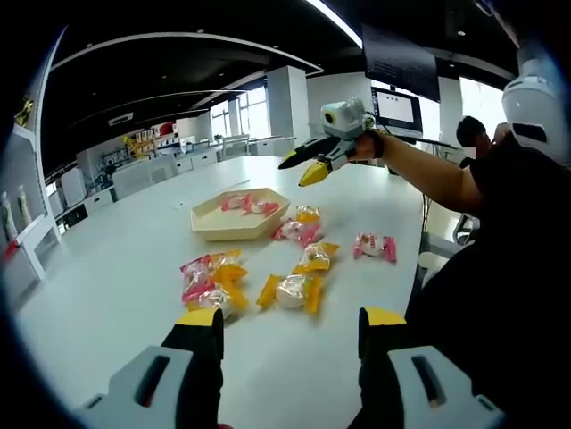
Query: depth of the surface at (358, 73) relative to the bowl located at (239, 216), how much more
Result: 293.9 cm.
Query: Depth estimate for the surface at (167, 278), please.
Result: 23.2 cm.
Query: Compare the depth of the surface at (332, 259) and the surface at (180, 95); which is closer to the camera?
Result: The surface at (332, 259).
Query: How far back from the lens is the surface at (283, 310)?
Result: 18.7 cm.
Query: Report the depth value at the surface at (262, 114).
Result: 495.1 cm.
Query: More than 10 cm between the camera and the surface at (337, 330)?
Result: Yes.
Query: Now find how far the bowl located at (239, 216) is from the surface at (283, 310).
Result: 25.1 cm.
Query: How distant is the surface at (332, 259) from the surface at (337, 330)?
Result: 11.2 cm.
